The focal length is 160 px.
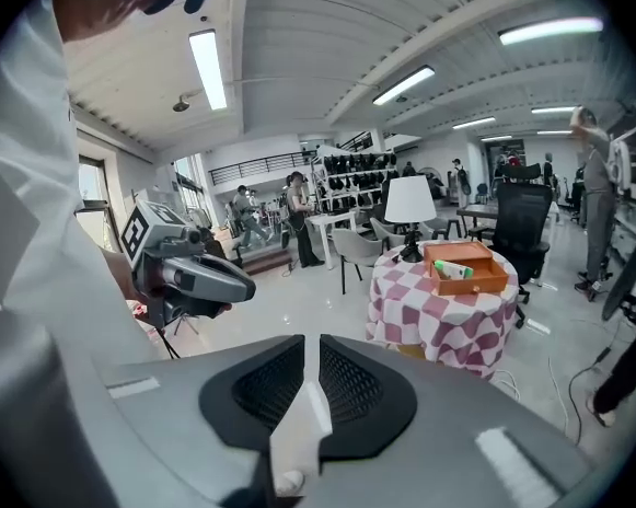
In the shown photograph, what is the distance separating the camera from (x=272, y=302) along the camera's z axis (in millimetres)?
2036

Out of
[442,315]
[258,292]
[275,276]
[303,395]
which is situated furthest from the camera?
[275,276]

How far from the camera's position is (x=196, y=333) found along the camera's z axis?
162.1 cm

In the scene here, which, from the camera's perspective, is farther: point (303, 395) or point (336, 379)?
point (303, 395)

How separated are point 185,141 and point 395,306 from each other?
4.386 metres

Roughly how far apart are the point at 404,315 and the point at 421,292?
9.6cm

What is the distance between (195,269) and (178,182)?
5.702 m

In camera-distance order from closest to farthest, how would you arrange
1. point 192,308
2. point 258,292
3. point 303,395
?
point 192,308 < point 303,395 < point 258,292

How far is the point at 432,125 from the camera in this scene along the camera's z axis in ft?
11.781

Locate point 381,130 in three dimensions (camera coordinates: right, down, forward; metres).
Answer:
(1.695, -3.264, 3.673)

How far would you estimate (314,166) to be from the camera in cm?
350.0

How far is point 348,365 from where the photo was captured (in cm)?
7.7

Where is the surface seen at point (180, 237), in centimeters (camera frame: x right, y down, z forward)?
(-18.4, -2.4, 18.1)

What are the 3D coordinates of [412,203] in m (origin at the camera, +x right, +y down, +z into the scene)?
(0.358, -0.195, 0.571)

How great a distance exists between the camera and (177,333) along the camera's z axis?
5.389 ft

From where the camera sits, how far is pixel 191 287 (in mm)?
153

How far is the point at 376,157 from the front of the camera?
138.37 inches

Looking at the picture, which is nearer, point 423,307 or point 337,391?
point 337,391

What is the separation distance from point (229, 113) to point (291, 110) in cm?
120.0

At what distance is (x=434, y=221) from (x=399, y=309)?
1.497m

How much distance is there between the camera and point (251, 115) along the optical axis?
2.451 meters

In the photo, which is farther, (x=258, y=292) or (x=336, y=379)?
(x=258, y=292)

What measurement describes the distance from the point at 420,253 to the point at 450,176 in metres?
5.976
